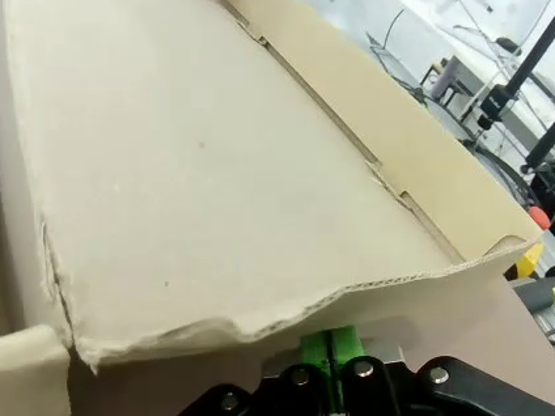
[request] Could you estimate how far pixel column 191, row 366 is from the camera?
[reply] 20.8 centimeters.
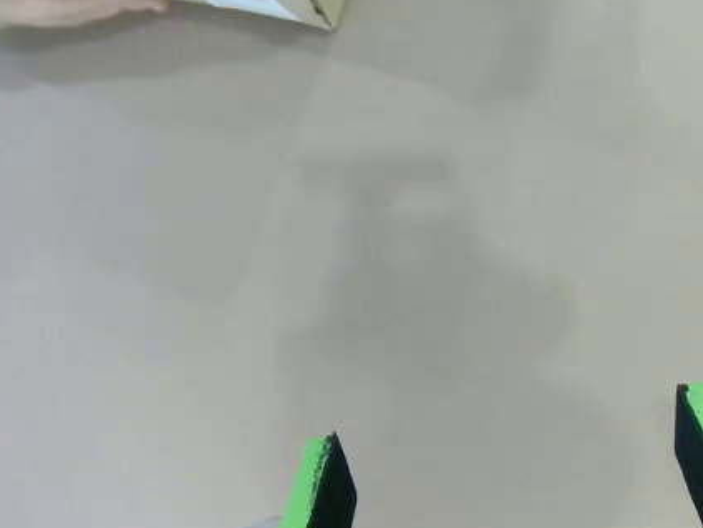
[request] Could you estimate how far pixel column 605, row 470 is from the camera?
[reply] 33.6 centimeters.
